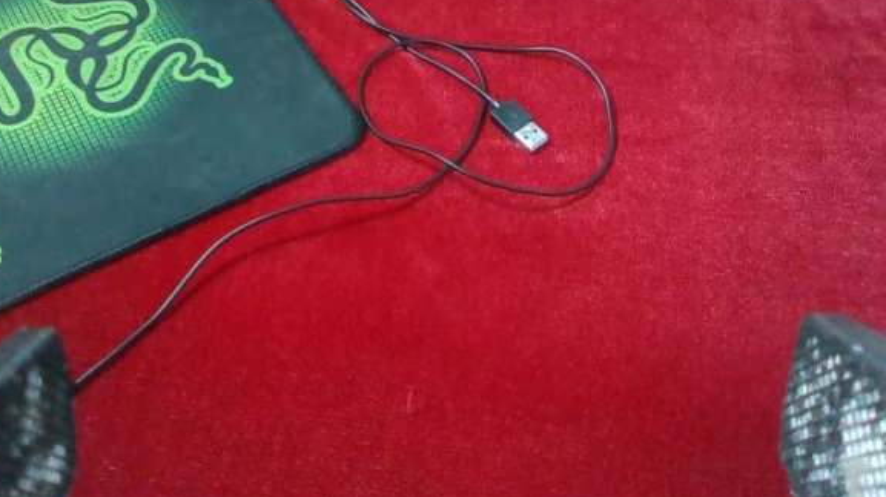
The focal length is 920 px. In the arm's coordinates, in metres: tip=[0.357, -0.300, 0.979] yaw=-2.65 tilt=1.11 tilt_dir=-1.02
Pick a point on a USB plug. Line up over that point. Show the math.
USB plug: pixel (527, 128)
Where the gripper would land: below the image
Error right in the image ≈ 0.036 m
Error up in the image ≈ 0.256 m
Image right, in the arm's axes = (cos(yaw), sin(yaw)) = (cos(-2.65), sin(-2.65)) = (-0.882, -0.472)
Image up, in the arm's axes = (-sin(yaw), cos(yaw)) = (0.472, -0.882)
Move = error right × image right + error up × image up = 0.036 × (-0.882, -0.472) + 0.256 × (0.472, -0.882) = (0.089, -0.243) m
New position = tip + move = (0.357, -0.300) + (0.089, -0.243) = (0.446, -0.543) m
Distance to move = √(0.089² + (-0.243)²) = 0.259 m
Already lined up (within 0.02 m)? 0.259 ≥ 0.02, so no
